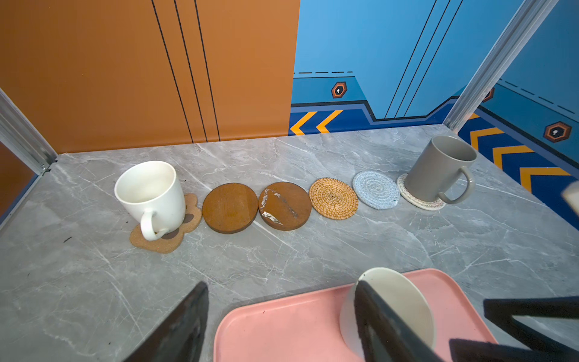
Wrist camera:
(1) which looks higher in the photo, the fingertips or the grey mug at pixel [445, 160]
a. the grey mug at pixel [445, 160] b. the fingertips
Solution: a
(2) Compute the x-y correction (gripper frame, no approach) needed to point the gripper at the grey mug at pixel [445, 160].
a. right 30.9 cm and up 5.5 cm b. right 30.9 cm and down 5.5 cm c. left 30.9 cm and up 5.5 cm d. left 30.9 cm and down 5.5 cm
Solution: b
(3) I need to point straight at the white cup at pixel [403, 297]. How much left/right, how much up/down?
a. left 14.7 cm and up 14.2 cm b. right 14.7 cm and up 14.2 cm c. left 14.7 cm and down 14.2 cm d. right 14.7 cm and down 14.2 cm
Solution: d
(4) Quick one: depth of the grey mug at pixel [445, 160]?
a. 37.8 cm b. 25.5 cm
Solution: a
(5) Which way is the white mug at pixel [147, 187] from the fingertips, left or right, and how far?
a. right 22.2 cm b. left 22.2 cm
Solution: b
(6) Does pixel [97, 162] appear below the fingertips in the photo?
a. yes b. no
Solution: b
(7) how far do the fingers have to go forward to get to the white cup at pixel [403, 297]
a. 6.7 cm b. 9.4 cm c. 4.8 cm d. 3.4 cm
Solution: b
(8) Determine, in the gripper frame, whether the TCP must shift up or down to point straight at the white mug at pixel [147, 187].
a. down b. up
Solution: a
